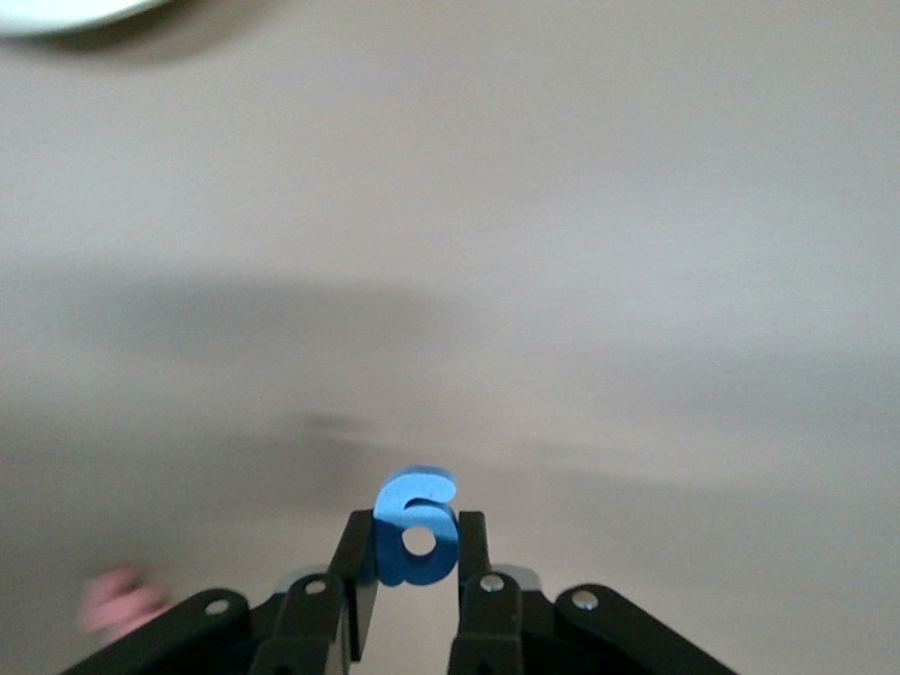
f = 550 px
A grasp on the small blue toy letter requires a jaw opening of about 2.3 cm.
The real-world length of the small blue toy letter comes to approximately 3.4 cm.
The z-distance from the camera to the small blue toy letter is 15.2 cm.
